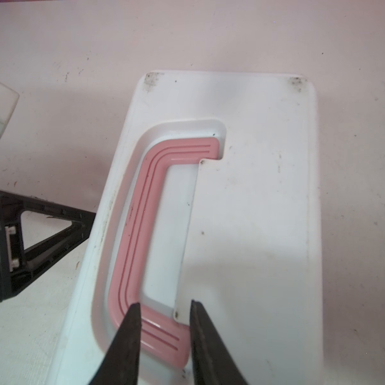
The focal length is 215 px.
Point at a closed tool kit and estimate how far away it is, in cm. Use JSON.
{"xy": [249, 217], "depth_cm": 13.0}
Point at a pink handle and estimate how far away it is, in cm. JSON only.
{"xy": [133, 233], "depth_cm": 15.0}
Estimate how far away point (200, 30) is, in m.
0.375
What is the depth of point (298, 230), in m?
0.123
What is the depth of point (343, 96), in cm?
28.3
